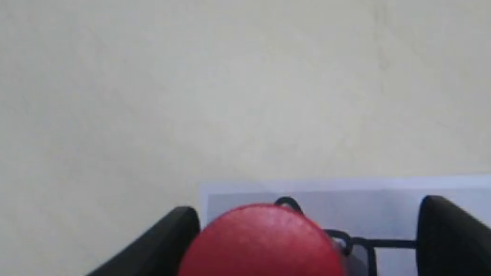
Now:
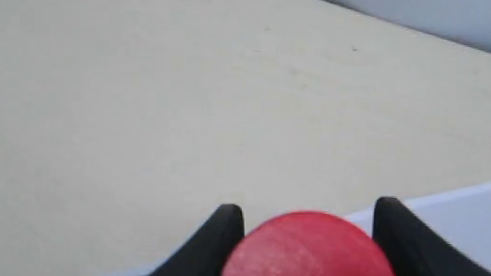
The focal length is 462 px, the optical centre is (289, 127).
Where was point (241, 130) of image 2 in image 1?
out of view
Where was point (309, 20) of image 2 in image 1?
out of view
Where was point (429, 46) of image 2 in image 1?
out of view
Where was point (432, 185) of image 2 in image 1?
out of view
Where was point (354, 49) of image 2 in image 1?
out of view
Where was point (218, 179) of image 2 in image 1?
out of view
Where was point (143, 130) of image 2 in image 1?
out of view
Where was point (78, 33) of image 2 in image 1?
out of view
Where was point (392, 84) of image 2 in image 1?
out of view
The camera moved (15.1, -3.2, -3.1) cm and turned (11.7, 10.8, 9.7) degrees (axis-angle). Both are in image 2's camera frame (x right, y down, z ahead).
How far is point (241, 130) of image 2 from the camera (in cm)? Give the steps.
Match in image 1: out of view, so can't triangulate
Depth by eye ≈ 21.1 cm
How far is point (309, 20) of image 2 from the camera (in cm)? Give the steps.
Match in image 1: out of view, so can't triangulate
Depth by eye ≈ 24.0 cm
